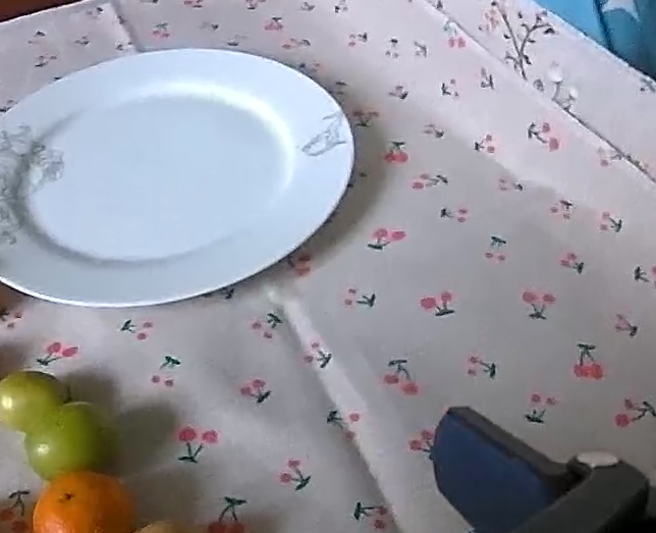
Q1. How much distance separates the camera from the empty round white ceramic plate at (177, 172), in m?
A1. approx. 0.375 m

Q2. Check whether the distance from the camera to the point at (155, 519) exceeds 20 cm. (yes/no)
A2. yes

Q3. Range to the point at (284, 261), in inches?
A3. approx. 13.2 in

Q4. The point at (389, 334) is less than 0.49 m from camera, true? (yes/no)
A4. yes

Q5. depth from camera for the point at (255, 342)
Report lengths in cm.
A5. approx. 30.1 cm

